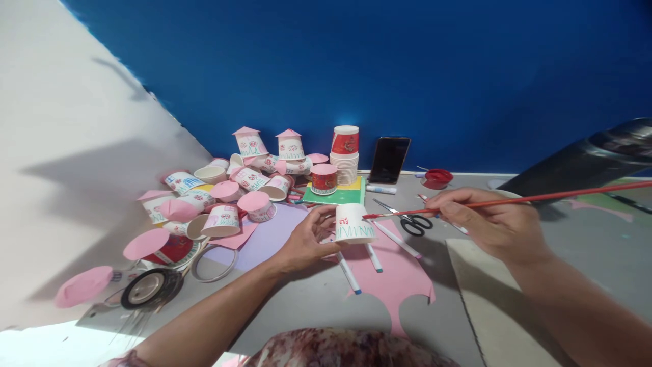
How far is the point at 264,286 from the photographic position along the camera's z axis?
24.0 centimetres

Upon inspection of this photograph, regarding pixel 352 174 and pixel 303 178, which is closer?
pixel 352 174

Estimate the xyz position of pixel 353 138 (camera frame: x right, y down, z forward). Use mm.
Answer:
(73, -136, 355)

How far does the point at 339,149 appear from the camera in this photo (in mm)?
372

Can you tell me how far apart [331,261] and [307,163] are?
0.290 meters

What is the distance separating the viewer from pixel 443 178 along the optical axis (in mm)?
428

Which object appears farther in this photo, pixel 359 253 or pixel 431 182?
pixel 431 182

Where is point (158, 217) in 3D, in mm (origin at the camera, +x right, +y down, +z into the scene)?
(-333, 88, 335)

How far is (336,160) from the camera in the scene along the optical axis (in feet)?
1.335

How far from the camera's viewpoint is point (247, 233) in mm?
362

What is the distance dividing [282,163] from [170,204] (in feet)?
0.787

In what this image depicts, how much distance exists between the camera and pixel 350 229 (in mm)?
240

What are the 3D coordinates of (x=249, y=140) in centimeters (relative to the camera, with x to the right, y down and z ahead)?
(-16.2, -13.7, 37.3)

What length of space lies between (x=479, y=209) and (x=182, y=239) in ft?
1.541

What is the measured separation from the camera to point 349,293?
0.272 m

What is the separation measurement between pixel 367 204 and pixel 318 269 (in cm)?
22.0

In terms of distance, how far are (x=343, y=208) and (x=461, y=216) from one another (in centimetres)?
15.5

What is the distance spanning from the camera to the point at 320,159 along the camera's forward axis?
43.1 centimetres

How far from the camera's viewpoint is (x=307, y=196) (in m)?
0.432

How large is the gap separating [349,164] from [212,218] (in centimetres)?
33.8
